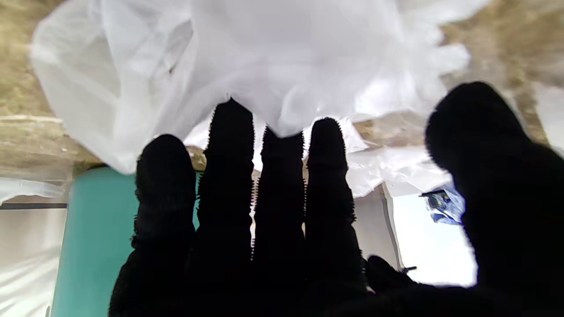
What's the distance to point (x=346, y=205) from the camera position?
a. 17.1cm
b. 9.9cm
=> b. 9.9cm
I'd like the distance from the camera to point (x=509, y=115).
a. 60.6cm
b. 13.1cm
c. 28.2cm
d. 6.1cm
=> d. 6.1cm
Is it point (x=548, y=35) or point (x=70, y=204) that's closer to the camera?
a. point (x=548, y=35)
b. point (x=70, y=204)
=> a. point (x=548, y=35)
Judging from the image, how far is point (x=509, y=115) from point (x=464, y=261)?
a. 228.8cm
b. 146.5cm
=> b. 146.5cm
Depth of point (x=464, y=261) from the viewer?
a. 113.8cm
b. 36.6cm
c. 64.6cm
=> a. 113.8cm
Which one is closer to the lens, point (x=398, y=219) or point (x=77, y=22), in this image?
a. point (x=398, y=219)
b. point (x=77, y=22)
=> b. point (x=77, y=22)
Let me check the distance from point (x=548, y=35) to point (x=398, y=219).
a. 59.3cm
b. 114.5cm
=> b. 114.5cm
In three-dimensional space, how far apart are point (x=77, y=22) and point (x=70, y=204)?
a. 12.4cm
b. 20.0cm
=> b. 20.0cm
